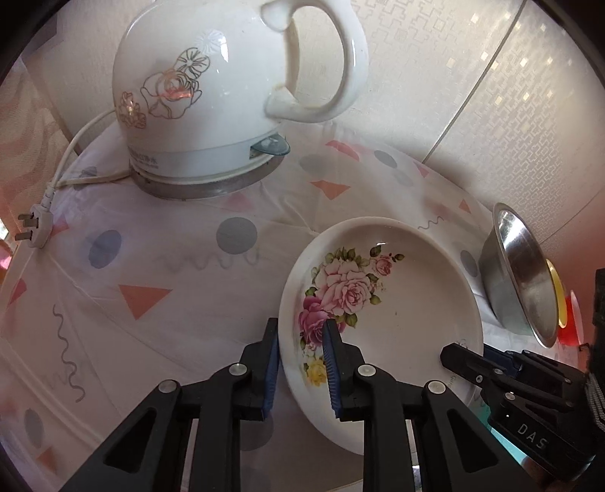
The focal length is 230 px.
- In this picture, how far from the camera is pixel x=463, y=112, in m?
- Estimated at 0.187 meters.
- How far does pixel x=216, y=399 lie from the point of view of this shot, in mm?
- I'd say 61 millimeters.
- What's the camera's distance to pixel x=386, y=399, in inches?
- About 2.4 inches.
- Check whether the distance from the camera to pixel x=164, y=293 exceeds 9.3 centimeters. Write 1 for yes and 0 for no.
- 1
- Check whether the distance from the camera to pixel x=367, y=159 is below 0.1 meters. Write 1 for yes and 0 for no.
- 0
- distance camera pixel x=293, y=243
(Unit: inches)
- About 6.2 inches.
